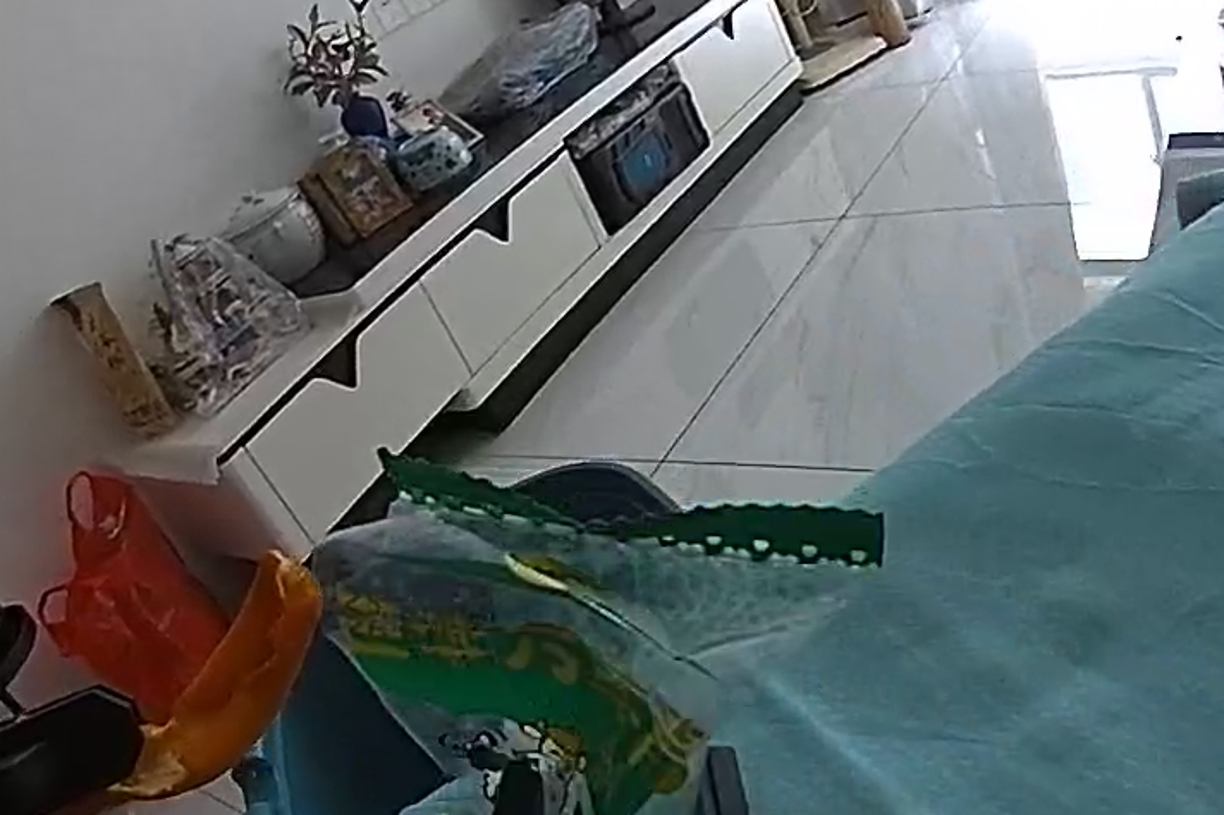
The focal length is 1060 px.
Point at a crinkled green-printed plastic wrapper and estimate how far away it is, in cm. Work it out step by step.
Position in the image: (528, 628)
Endpoints: (316, 569), (700, 759)
Apparent size = √((700 - 316)² + (759 - 569)²) = 428 px
Physical size ≈ 5.0 cm
Depth = focal length × physical size / apparent size = 1060 × 5.0 / 428 = 12.4 cm
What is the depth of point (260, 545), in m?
1.698
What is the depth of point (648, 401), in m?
1.857
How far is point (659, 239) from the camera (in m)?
2.313
